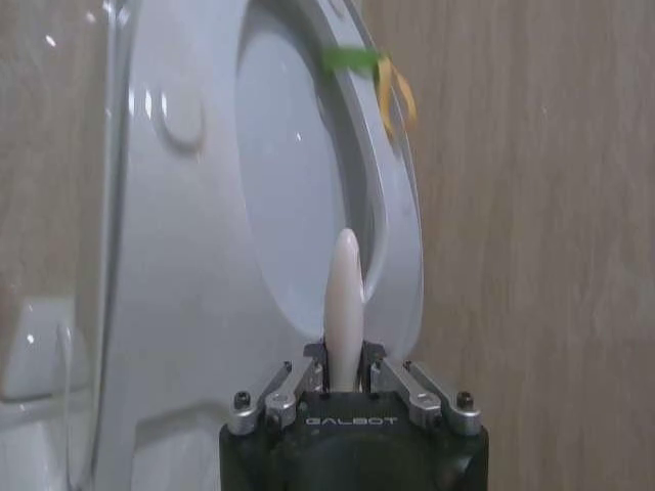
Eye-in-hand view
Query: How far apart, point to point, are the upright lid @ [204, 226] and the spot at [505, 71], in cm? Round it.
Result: about 73cm
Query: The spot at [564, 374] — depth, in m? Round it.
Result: about 0.63m
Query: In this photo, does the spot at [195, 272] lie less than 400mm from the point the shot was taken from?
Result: yes
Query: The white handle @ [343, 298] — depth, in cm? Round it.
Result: about 18cm
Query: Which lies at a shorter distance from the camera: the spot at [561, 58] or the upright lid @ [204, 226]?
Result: the upright lid @ [204, 226]
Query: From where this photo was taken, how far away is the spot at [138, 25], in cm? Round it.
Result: about 23cm
